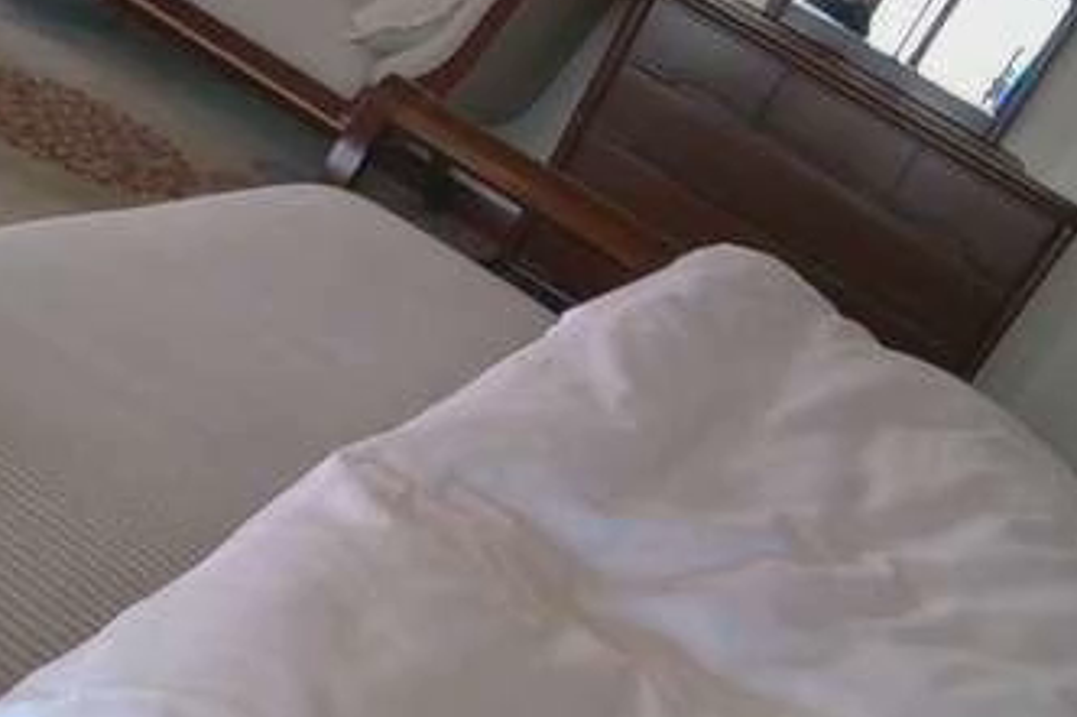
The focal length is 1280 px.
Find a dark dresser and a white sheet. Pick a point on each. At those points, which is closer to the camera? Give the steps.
Dark dresser: at (721, 128), depth ≈ 302.3 cm
White sheet: at (569, 631), depth ≈ 57.1 cm
Compare the depths: 57.1 < 302.3
Closer: white sheet
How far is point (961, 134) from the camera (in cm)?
290.9
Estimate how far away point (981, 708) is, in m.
0.722
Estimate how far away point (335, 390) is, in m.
1.107
